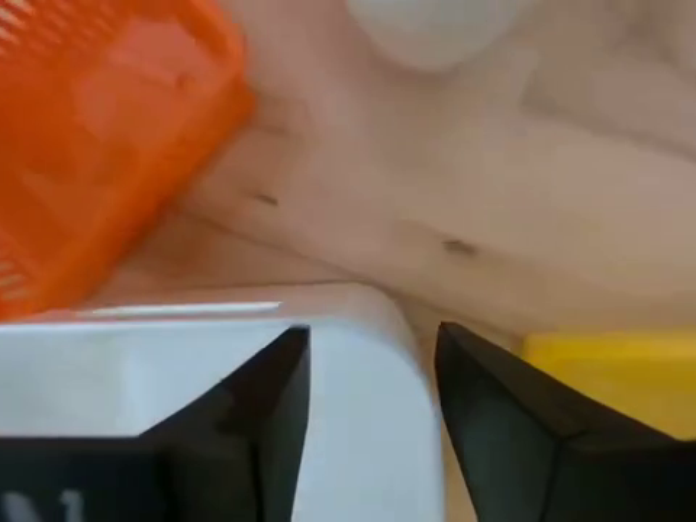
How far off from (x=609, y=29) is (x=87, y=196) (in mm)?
207

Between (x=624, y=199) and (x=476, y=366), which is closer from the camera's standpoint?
(x=476, y=366)

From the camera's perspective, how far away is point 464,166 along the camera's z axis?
173 mm

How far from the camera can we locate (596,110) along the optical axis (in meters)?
0.164

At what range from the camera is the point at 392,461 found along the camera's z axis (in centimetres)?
18.7

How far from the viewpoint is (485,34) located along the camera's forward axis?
16.7 cm

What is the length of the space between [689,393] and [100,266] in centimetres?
22.3

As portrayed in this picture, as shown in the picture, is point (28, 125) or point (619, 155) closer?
point (619, 155)

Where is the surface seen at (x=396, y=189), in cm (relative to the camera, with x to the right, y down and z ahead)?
(1.8, -2.7, 17.8)

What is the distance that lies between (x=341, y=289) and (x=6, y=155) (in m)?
0.156

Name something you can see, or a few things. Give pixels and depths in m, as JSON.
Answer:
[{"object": "white basket", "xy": [151, 369], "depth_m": 0.187}]

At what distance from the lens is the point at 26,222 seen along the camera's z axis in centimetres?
20.3

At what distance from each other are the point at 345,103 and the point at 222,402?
136 millimetres

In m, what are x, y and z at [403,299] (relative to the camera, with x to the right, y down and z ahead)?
(0.021, 0.015, 0.183)

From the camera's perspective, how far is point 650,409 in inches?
6.64

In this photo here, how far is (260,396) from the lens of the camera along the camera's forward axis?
7.0cm

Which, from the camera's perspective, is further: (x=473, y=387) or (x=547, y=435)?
(x=473, y=387)

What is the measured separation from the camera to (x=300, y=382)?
88 mm
